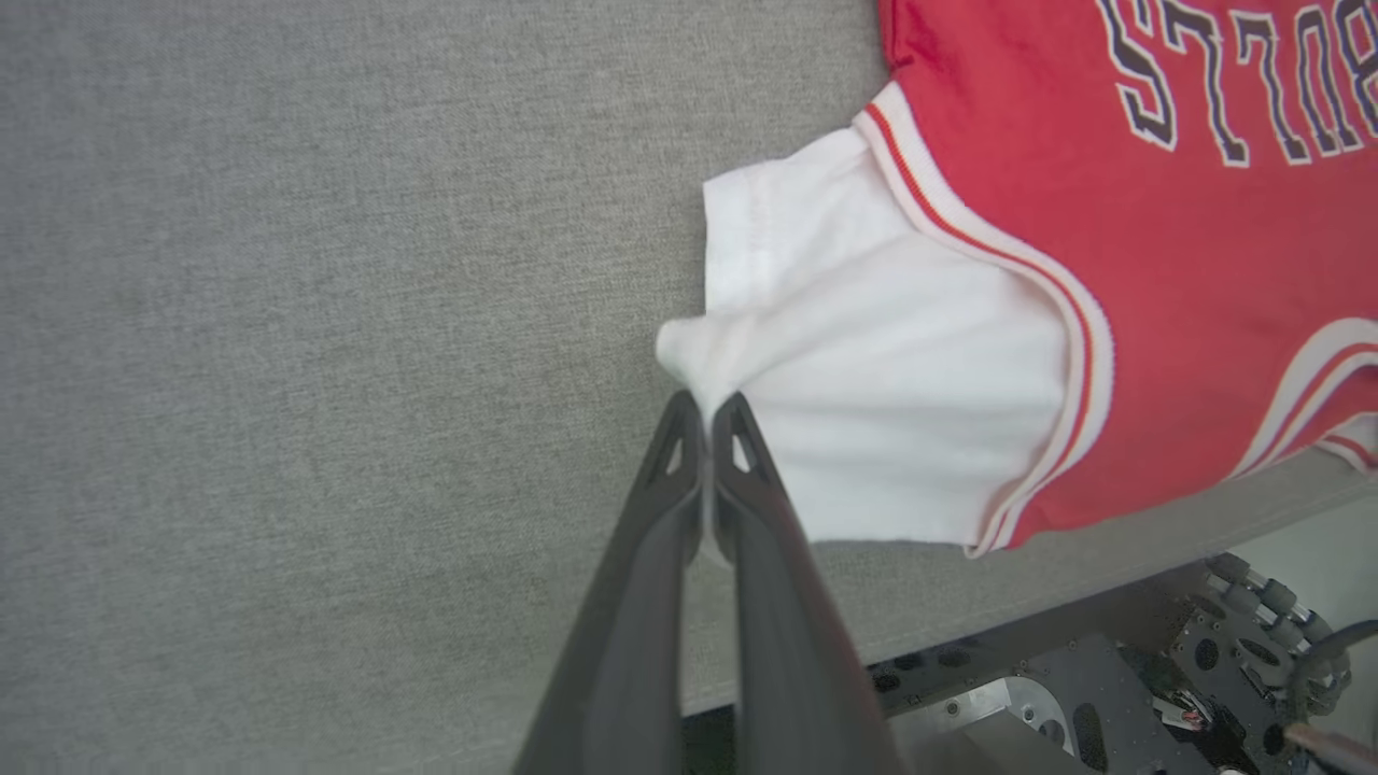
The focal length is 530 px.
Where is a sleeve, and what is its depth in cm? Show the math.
Position in the image: (883, 410)
Opposite edges: (707, 224), (1003, 485)
Apparent size = √((1003 - 707)² + (485 - 224)²) = 395 px
Actual size ≈ 12.0 cm
Distance from the camera = focal length · actual size / apparent size = 530 · 12.0 / 395 = 16.1 cm
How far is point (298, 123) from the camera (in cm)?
13.1
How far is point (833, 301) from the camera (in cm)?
14.5
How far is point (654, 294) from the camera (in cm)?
14.4
